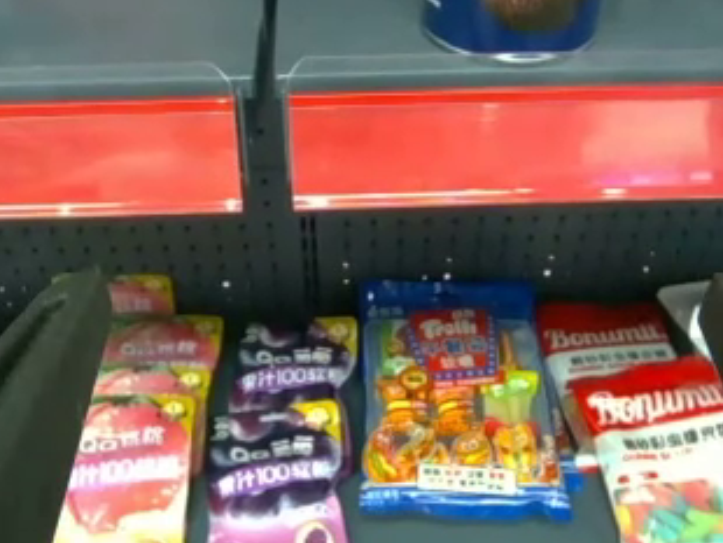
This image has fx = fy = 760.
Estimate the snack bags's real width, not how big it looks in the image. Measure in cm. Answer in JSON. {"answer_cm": 16.0}
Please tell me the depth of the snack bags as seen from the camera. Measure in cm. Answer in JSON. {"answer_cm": 63.1}
